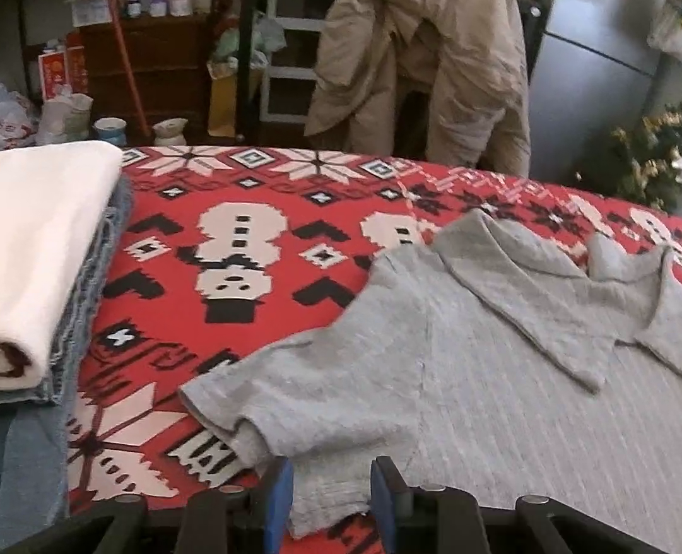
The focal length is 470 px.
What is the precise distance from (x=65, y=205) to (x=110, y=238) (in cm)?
5.6

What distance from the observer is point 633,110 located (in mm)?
1495

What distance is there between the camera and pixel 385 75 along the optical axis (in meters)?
1.105

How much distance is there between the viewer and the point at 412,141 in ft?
4.410

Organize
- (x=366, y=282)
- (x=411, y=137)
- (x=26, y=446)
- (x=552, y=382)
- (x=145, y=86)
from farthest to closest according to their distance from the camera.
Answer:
(x=145, y=86), (x=411, y=137), (x=366, y=282), (x=552, y=382), (x=26, y=446)

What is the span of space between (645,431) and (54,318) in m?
0.356

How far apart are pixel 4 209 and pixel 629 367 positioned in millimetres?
436

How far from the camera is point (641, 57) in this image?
1356mm

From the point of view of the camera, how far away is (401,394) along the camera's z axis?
242 millimetres

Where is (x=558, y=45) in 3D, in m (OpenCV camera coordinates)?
(0.739, -0.839, 1.366)

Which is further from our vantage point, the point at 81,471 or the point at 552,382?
the point at 552,382

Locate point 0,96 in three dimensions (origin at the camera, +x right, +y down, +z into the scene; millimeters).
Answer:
(-1399, -837, 1488)

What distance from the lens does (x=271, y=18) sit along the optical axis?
158.9 centimetres

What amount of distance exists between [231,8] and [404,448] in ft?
5.762

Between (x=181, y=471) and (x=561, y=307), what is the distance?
0.914ft

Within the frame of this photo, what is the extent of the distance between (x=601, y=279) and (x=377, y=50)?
0.886 m

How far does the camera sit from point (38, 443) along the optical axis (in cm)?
17.0

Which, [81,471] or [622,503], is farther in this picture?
[622,503]

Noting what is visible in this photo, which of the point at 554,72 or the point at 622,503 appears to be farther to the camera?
the point at 554,72

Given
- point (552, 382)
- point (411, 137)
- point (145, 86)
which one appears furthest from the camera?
point (145, 86)

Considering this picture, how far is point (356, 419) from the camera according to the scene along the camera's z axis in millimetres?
212

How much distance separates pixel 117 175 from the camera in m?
0.318

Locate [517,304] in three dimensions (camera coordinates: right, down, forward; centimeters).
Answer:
(12.7, 1.7, 32.1)
